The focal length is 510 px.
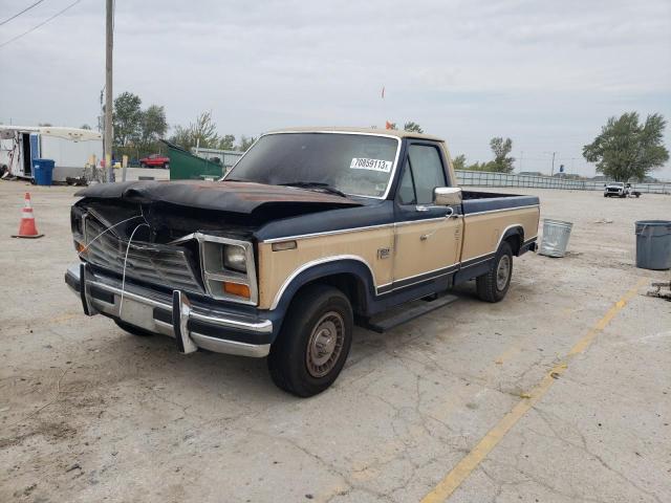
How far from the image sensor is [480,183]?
56531 millimetres

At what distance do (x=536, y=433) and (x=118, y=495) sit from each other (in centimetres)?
261

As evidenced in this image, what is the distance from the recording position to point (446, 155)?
5.35m

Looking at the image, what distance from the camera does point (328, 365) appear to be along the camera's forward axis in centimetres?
380

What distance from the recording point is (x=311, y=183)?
442 cm

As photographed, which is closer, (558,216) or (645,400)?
(645,400)

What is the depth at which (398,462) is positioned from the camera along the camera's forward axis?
9.87 ft

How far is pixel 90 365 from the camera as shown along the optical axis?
4.13 meters

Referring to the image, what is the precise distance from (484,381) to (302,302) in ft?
5.87

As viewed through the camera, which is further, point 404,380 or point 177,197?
point 404,380

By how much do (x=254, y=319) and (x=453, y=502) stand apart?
59.7 inches

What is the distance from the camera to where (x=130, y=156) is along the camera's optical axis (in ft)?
198

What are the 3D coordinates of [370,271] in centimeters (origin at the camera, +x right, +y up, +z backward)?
(28, -16, -398)

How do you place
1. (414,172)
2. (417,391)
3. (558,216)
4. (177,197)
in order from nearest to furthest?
(177,197) → (417,391) → (414,172) → (558,216)

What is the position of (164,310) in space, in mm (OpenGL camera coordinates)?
(-1111, -384, -3283)

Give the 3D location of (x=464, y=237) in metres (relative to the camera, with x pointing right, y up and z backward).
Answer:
(1.37, 0.15, -5.36)

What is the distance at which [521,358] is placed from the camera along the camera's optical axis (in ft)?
15.6

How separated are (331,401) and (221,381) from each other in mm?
893

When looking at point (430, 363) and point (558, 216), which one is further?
point (558, 216)

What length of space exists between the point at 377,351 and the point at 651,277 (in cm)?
663

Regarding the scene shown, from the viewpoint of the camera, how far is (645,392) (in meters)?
4.15

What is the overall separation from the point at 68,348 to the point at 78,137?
2152cm

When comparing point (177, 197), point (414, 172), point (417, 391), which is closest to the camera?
point (177, 197)
